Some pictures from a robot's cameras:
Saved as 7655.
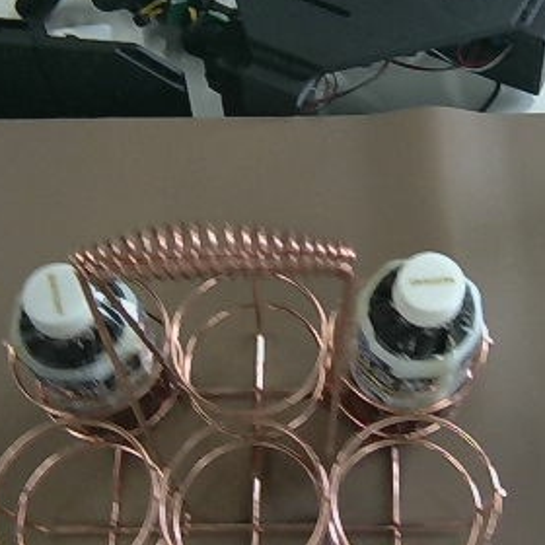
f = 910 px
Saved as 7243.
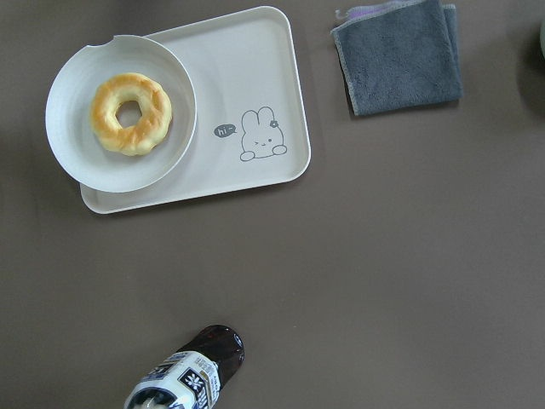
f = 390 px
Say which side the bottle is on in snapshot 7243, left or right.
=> left
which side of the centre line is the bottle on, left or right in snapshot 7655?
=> right
